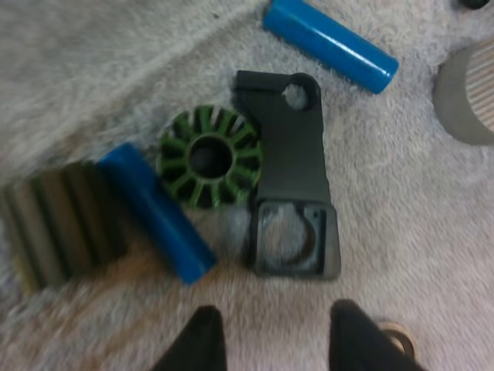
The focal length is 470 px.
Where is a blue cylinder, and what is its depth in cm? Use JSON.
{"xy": [159, 212], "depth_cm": 18.8}
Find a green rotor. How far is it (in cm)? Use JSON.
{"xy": [211, 159], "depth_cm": 17.5}
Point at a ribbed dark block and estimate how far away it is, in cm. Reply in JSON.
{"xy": [58, 223], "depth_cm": 16.7}
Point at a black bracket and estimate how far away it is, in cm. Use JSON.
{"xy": [289, 178], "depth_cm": 19.8}
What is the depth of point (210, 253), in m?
0.199
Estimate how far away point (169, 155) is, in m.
0.174
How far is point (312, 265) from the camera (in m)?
0.205
